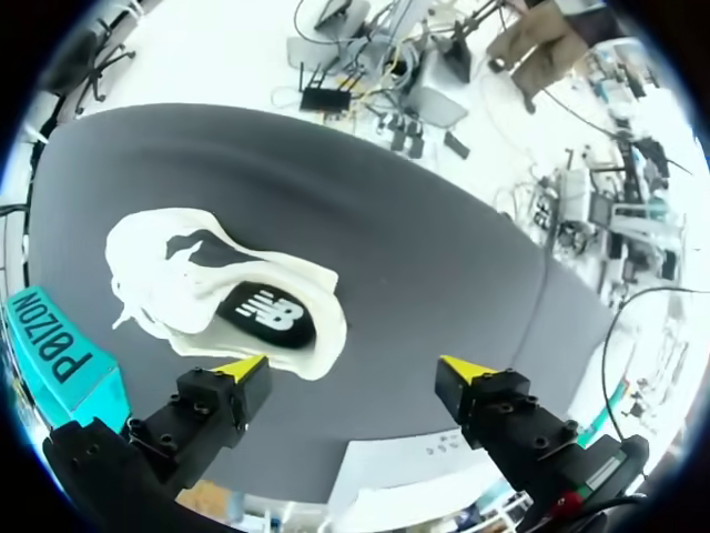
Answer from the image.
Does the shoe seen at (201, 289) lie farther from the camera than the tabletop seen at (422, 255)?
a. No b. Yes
a.
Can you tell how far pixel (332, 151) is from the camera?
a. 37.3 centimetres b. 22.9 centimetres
b.
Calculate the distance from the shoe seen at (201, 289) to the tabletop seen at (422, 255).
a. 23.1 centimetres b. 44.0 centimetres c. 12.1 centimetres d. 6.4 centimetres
a.
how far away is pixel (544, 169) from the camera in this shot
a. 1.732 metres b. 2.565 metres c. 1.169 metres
c.
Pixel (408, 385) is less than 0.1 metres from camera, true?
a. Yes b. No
b.
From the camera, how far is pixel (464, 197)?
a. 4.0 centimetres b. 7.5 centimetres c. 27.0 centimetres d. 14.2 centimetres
c.
